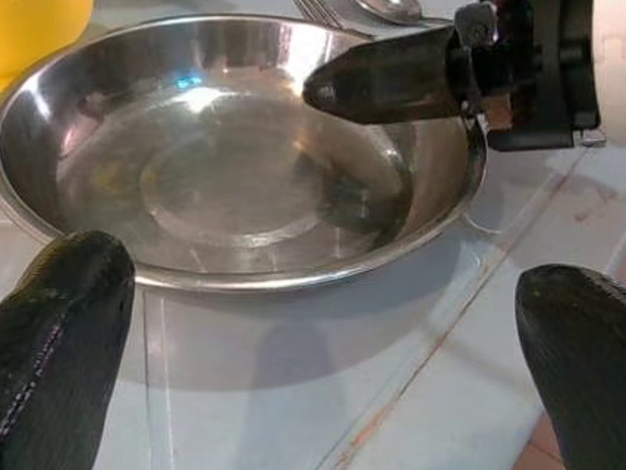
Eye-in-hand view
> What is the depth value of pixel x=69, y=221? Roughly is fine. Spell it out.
Twenty centimetres.
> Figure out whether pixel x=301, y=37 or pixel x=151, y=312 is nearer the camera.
Pixel x=151, y=312.
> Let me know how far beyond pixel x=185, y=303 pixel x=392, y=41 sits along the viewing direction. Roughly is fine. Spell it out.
Three centimetres.
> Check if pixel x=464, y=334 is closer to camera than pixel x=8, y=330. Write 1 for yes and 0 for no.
0
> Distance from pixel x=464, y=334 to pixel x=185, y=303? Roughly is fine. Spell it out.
Eight centimetres.
